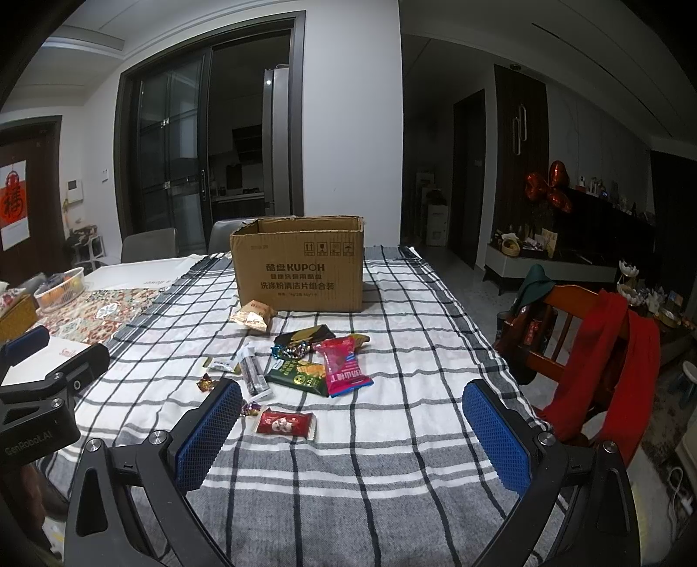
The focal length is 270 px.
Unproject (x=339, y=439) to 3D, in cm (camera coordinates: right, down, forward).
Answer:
(-1.4, 14.3, 25.0)

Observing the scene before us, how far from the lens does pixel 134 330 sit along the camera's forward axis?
41.6 cm

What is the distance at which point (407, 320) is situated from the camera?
46.4 centimetres

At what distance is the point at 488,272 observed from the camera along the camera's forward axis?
251.1 cm

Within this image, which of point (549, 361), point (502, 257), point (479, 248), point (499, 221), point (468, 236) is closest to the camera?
point (549, 361)

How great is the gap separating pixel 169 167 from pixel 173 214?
1.199 ft

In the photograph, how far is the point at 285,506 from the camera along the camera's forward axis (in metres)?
0.178

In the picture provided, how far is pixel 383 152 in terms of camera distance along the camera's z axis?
4.632ft

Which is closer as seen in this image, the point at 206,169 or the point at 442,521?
the point at 442,521

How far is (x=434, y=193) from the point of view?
136.18 inches

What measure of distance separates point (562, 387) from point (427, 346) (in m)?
0.373

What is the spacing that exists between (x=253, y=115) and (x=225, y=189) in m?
1.217

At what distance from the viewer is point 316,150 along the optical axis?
1.398m

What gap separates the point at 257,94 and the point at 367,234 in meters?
3.074

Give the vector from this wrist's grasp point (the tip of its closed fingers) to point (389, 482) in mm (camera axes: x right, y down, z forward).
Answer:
(32, 129, 74)

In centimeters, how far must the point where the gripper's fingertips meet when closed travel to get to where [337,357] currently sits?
20.7

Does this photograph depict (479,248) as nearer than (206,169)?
No

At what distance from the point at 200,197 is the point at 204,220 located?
0.569ft

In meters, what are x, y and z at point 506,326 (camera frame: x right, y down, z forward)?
(0.353, 0.060, 0.543)

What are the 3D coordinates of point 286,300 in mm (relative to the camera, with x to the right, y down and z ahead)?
(-120, 0, 482)

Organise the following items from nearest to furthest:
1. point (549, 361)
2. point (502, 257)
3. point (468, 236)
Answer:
1. point (549, 361)
2. point (502, 257)
3. point (468, 236)

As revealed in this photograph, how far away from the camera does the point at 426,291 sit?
1.874ft

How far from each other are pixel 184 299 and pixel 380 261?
21.06 inches

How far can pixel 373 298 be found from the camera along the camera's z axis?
542 mm

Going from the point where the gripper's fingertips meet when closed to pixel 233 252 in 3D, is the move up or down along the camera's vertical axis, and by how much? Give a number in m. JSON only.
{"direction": "up", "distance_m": 0.122}

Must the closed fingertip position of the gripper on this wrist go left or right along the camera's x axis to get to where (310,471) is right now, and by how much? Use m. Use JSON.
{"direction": "left", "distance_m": 0.040}

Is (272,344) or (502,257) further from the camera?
(502,257)
